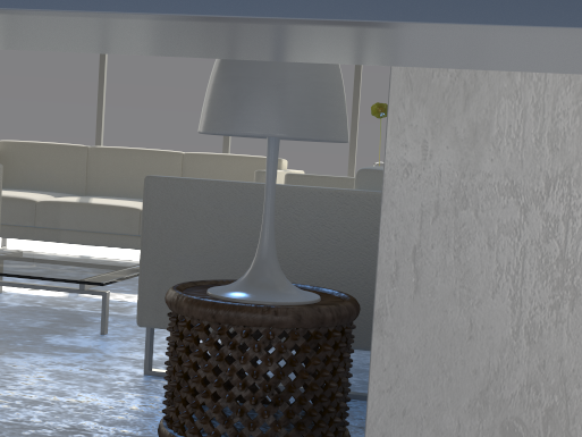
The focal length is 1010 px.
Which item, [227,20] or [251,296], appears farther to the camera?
[251,296]

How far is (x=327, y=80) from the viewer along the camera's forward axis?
86.9 inches

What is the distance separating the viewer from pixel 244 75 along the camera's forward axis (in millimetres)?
2173

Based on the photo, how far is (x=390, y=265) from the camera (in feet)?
5.36

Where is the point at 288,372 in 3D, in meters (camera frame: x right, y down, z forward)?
(0.00, 0.33, 2.15)

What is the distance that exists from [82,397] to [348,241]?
83cm

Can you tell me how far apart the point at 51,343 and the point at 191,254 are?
77 cm

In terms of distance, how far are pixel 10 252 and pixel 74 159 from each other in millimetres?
1561

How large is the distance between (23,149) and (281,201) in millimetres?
3372

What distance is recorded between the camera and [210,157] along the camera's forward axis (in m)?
5.55

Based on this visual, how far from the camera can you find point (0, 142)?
19.1 ft

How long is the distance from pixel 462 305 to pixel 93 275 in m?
2.30

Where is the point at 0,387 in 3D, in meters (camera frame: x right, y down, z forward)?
(-0.78, 0.46, 2.71)

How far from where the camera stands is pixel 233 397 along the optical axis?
2.15 meters

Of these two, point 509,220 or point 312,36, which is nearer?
point 312,36

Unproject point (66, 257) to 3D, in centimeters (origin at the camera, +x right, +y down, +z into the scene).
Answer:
(-94, 16, 420)

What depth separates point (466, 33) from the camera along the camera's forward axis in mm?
309

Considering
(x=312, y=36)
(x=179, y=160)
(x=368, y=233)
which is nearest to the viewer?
(x=312, y=36)

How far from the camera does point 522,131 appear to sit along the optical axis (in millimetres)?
1578

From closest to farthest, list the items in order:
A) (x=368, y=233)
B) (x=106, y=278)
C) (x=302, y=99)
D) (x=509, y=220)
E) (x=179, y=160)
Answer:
(x=509, y=220)
(x=302, y=99)
(x=368, y=233)
(x=106, y=278)
(x=179, y=160)

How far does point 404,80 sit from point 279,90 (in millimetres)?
579

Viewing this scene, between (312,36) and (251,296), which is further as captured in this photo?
(251,296)

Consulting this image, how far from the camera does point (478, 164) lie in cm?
160
